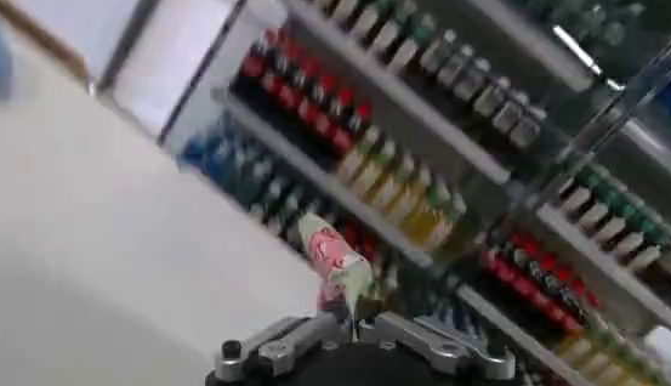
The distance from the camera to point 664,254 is 4.2 ft.
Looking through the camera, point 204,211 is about 1.7 ft away.
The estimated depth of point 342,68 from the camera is 4.9 ft.
